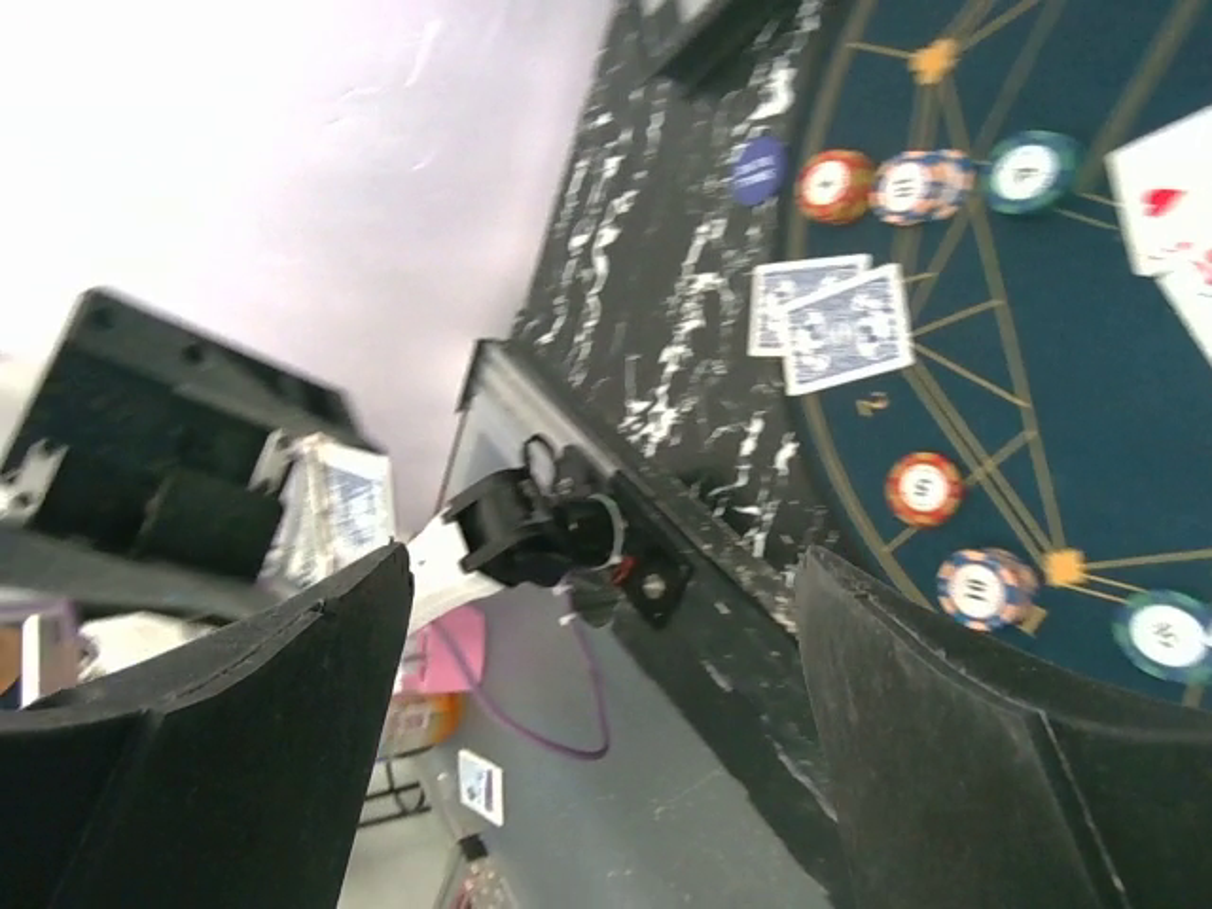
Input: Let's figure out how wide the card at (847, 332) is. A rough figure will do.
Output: 80 millimeters.
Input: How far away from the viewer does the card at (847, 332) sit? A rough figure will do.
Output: 470 millimeters.
